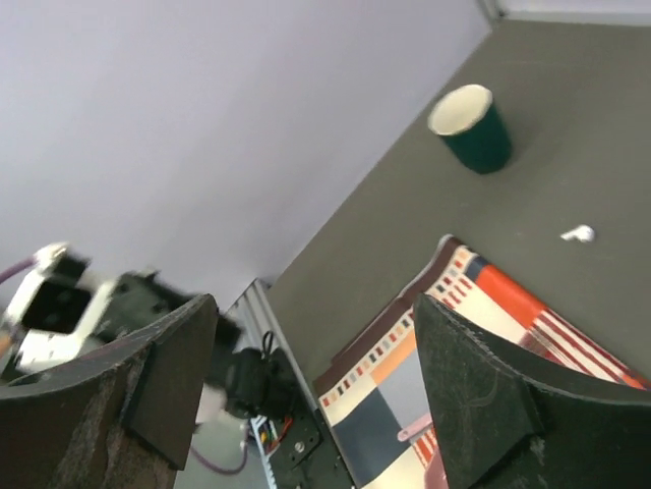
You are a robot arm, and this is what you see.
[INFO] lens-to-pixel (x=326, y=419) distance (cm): 58
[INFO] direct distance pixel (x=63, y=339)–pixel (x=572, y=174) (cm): 58
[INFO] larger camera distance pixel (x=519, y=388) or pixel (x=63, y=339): pixel (x=63, y=339)
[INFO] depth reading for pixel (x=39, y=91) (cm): 57
